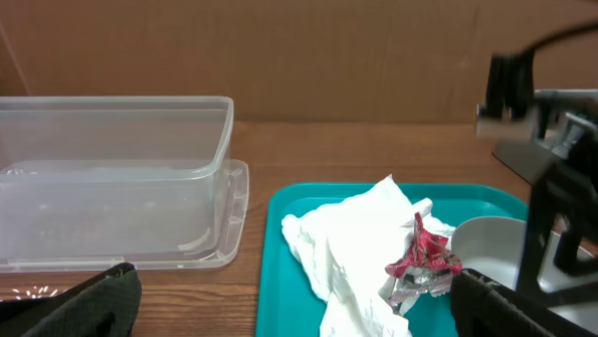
Are the camera and the crumpled white napkin separated by more than 60 cm? If something is missing from the image, reply "not visible". Answer: No.
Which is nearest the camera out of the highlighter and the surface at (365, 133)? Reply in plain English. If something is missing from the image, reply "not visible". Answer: not visible
what depth is the surface at (136, 323) at
Report lengths in centimetres. Reply in plain English. Answer: 25.5 cm or so.
